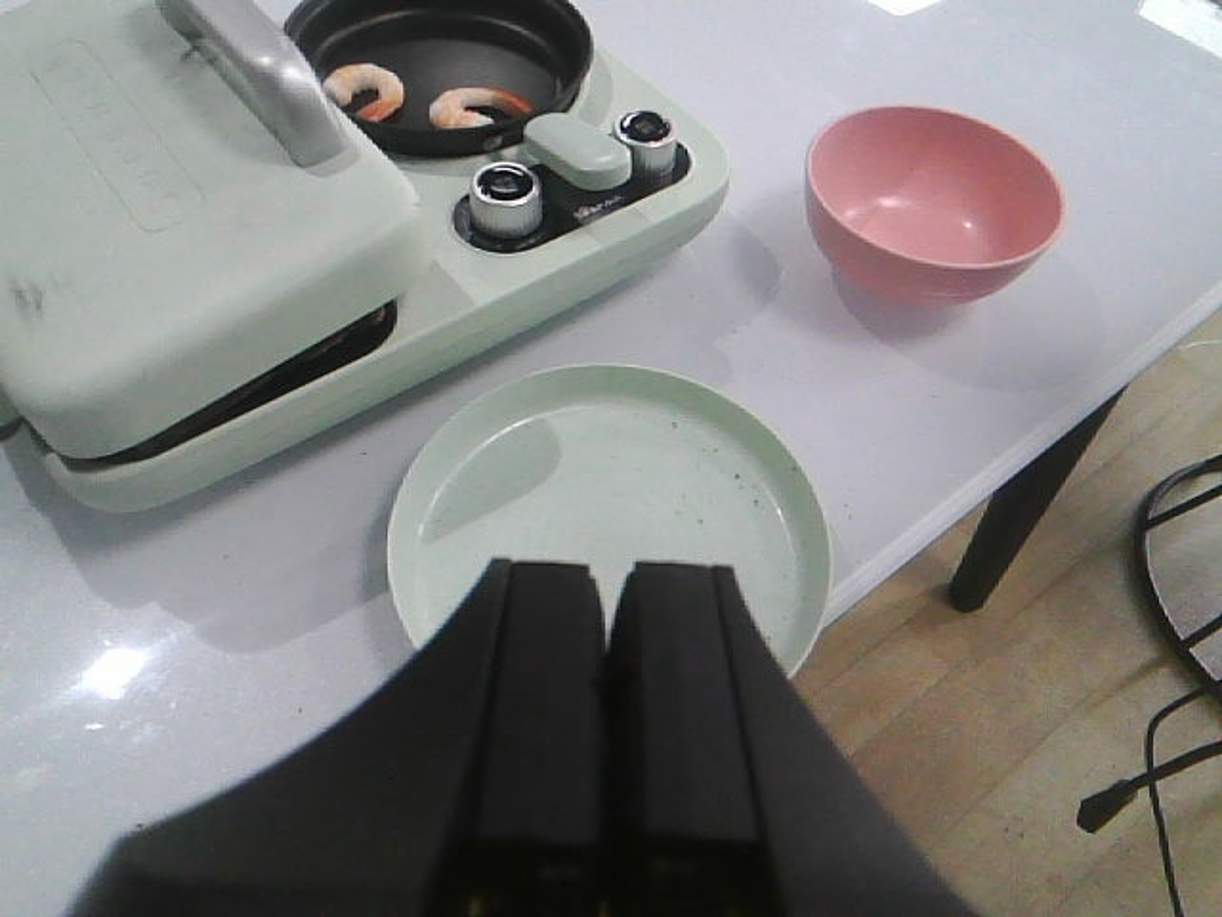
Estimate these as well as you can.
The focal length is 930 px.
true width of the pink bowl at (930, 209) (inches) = 5.2
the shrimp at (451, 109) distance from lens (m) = 0.494
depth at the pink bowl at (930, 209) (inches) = 21.6
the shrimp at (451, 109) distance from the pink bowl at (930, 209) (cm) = 27.9
